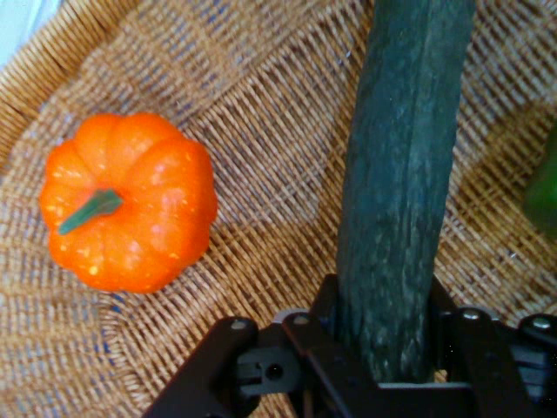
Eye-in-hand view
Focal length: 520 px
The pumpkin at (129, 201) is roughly 2.9 inches across.
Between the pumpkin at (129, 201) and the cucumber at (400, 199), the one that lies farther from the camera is the pumpkin.
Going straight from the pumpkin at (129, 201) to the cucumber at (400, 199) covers 4.8 inches.
